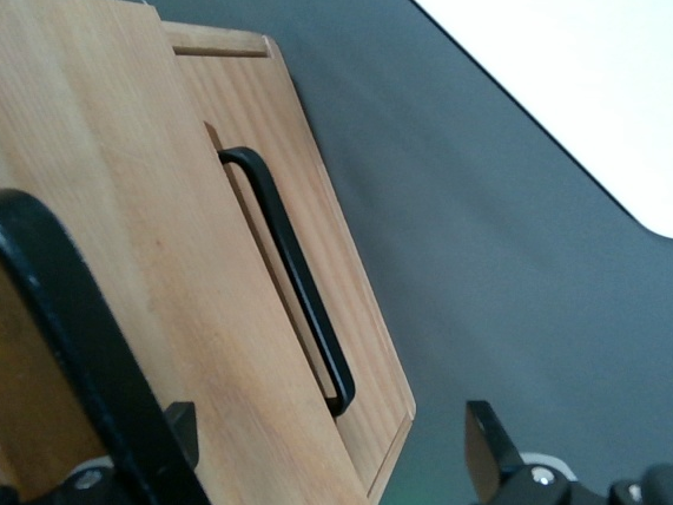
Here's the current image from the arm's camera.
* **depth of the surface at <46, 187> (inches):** 5.3
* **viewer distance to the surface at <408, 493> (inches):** 18.1
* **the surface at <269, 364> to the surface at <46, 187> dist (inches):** 4.2
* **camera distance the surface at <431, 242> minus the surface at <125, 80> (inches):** 7.2
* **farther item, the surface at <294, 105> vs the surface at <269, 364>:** surface at <294, 105>
